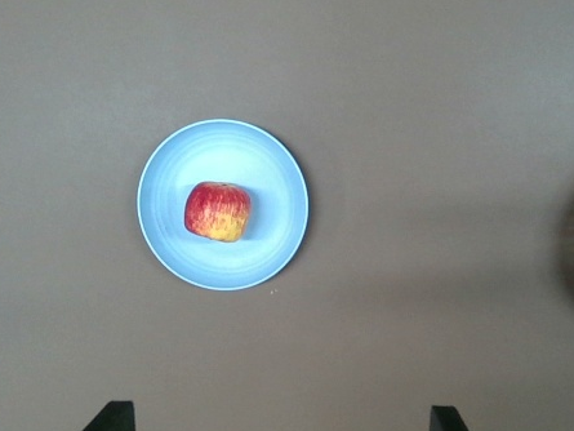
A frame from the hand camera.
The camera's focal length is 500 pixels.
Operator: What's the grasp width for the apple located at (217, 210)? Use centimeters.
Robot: 6.7cm
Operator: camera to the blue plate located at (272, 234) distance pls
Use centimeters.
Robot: 59.9cm
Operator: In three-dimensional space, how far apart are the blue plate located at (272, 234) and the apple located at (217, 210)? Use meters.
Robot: 0.091m
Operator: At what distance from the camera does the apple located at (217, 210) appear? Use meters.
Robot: 0.529m
